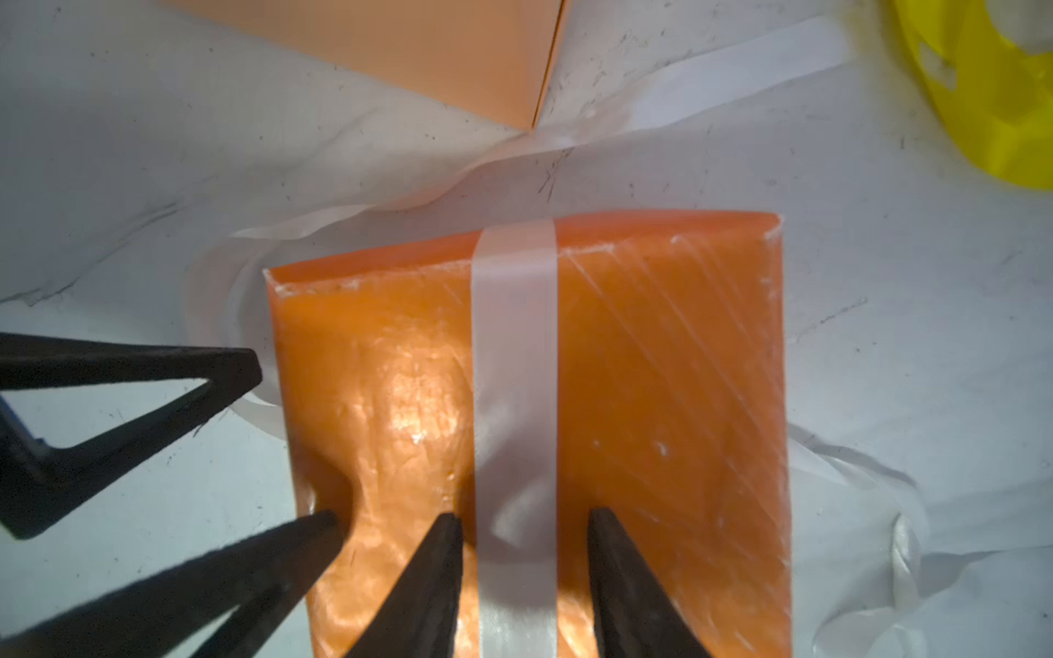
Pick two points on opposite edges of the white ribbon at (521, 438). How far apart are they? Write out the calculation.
True span ≈ 2.0 cm
Edges: (474, 438), (556, 438)
Span in pixels = 556 - 474 = 82 px
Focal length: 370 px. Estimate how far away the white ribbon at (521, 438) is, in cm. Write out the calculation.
Depth = focal length * true span / span in pixels = 370 * 2.0 / 82 = 9.0 cm
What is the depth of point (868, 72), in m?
0.16
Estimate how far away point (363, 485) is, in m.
0.10
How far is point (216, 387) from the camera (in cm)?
13.4
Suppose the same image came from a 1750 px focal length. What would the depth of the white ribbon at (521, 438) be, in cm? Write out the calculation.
Depth = focal length * true span / span in pixels = 1750 * 2.0 / 82 = 42.7 cm
